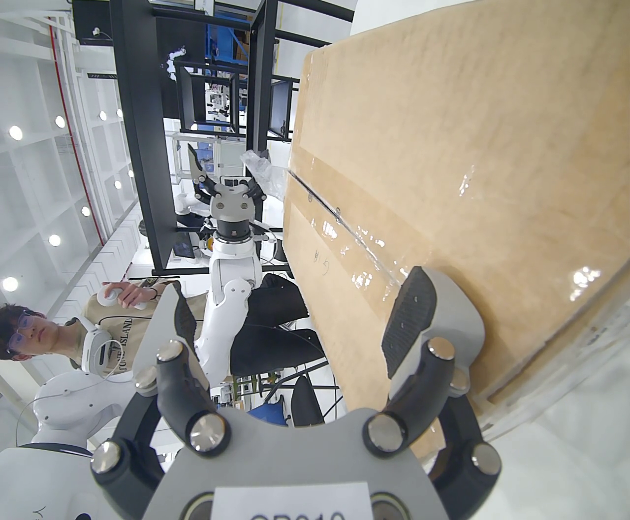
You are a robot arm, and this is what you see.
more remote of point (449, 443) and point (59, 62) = Point (59, 62)
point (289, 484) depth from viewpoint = 0.047 meters
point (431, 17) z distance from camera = 0.086 meters
